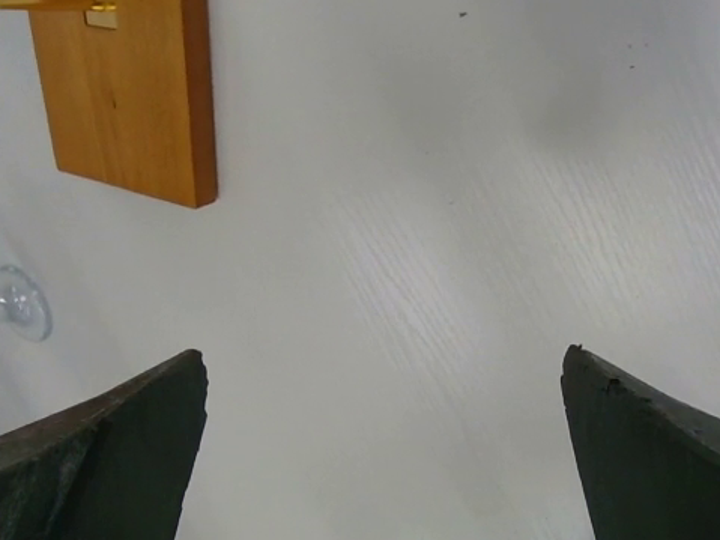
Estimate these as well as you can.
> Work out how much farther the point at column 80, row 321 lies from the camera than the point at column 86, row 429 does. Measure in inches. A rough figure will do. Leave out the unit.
16
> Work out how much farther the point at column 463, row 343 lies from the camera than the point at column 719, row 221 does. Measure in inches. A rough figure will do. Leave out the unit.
3
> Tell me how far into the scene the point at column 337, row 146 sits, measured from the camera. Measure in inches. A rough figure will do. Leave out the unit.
12
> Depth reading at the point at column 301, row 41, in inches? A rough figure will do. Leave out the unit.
12
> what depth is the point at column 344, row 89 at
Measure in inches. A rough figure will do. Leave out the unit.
12
